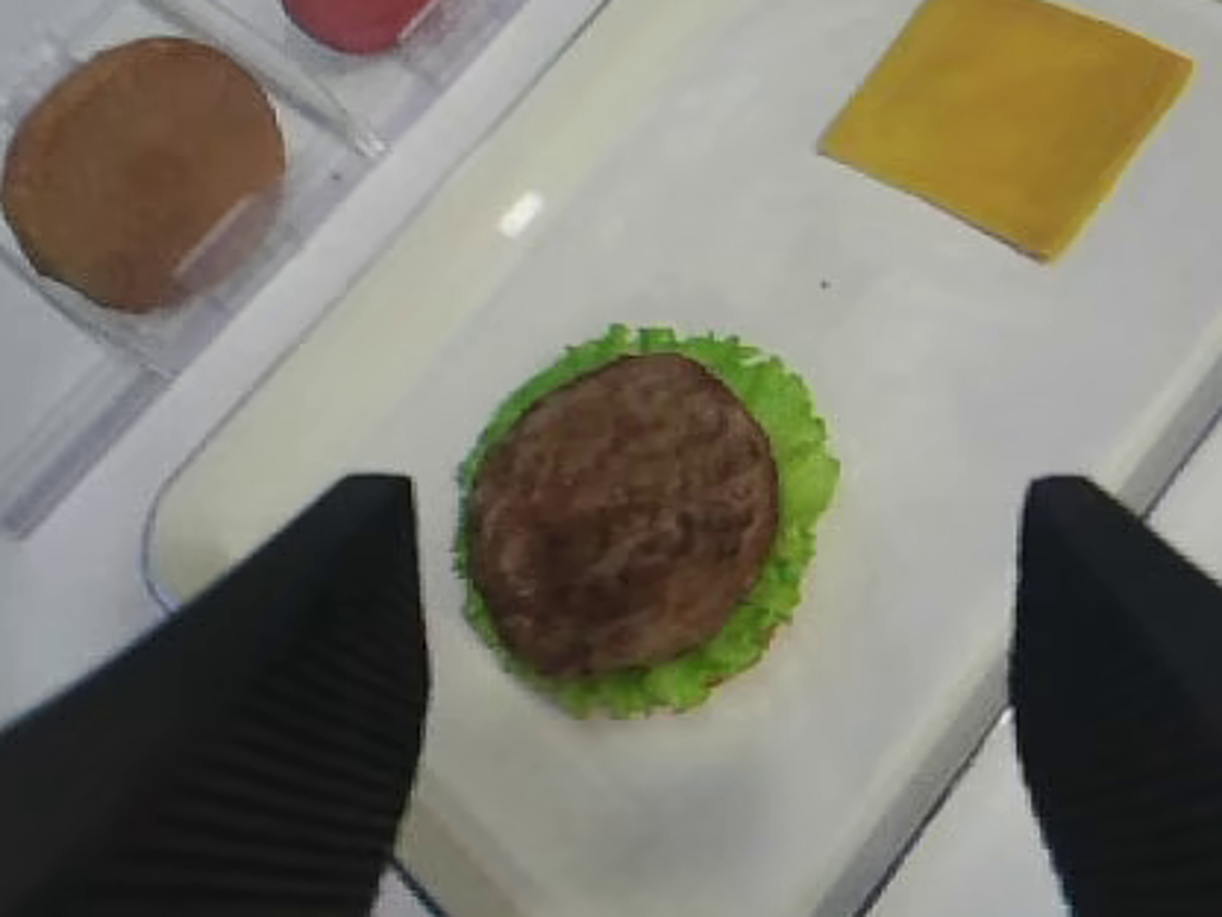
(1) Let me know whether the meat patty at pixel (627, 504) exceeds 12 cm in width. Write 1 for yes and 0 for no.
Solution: 0
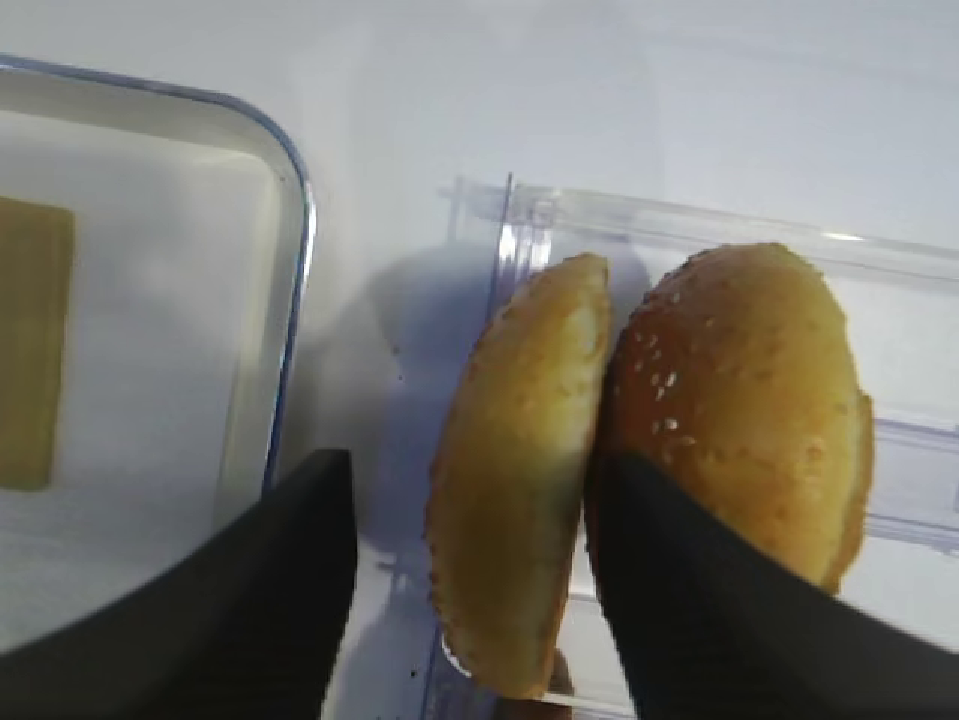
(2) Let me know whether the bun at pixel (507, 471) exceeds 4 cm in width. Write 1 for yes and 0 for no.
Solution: 0
